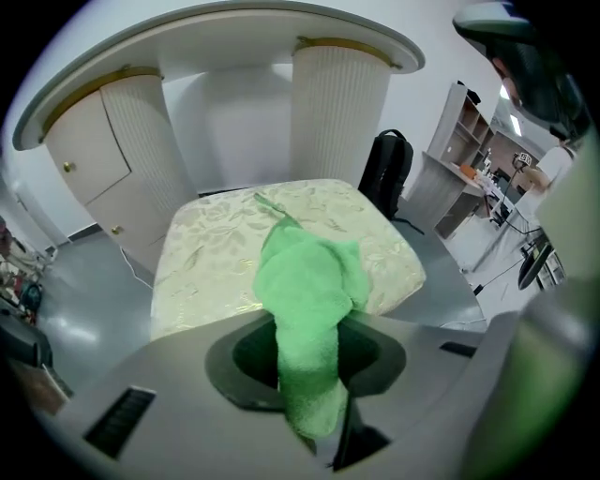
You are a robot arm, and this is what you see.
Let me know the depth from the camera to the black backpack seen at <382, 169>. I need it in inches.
23.7in

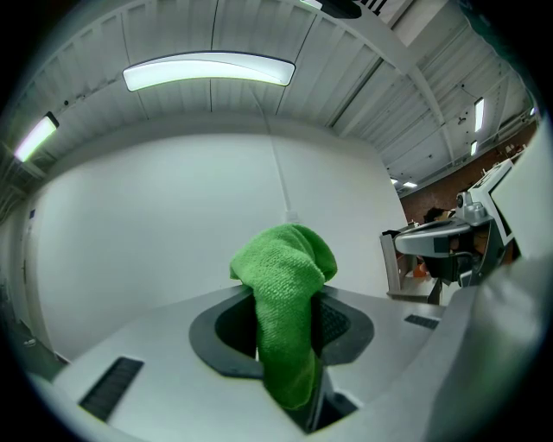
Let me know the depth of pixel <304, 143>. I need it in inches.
45.8in

